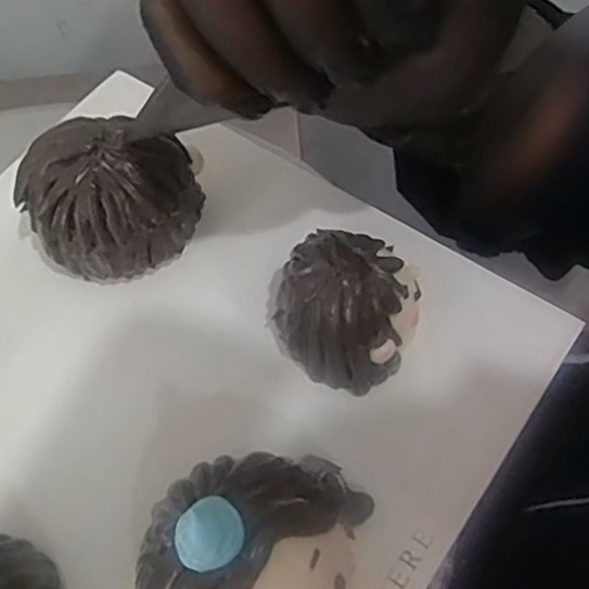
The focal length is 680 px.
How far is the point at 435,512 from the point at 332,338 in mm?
60

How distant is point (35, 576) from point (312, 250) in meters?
0.121

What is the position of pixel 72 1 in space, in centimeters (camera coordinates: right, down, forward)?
(-15.8, -20.8, 48.9)

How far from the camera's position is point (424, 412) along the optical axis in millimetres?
216

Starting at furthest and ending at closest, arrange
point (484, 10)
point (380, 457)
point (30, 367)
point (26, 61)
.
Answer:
point (26, 61)
point (30, 367)
point (380, 457)
point (484, 10)

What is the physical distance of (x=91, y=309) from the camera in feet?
0.796

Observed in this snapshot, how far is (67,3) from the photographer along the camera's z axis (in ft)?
1.607

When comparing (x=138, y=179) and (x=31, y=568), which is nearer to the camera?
(x=31, y=568)

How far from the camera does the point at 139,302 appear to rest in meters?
0.241

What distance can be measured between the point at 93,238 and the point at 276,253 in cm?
6.3

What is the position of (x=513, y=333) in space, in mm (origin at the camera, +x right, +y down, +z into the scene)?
(73, 13, 224)

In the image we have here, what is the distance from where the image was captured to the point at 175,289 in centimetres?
24.1

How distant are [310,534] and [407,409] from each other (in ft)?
0.205

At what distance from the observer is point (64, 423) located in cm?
22.5

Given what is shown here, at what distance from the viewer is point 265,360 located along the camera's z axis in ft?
0.743

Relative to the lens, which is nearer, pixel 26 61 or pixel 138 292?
pixel 138 292

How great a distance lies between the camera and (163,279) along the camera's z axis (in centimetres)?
24.3

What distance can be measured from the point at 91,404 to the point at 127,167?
0.079 metres

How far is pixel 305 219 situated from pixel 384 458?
0.303ft

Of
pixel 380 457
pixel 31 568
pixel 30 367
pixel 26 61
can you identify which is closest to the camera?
pixel 31 568

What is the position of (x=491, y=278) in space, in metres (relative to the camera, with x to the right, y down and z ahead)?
(0.068, -0.006, 0.234)

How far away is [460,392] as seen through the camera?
0.218 m

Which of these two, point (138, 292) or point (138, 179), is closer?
point (138, 179)
